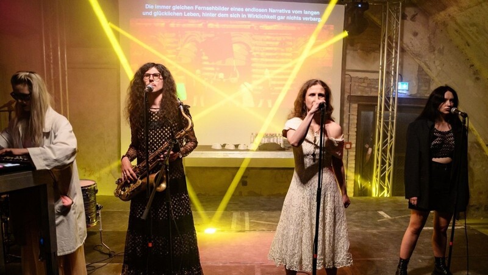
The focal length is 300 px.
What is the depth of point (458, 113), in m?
2.38
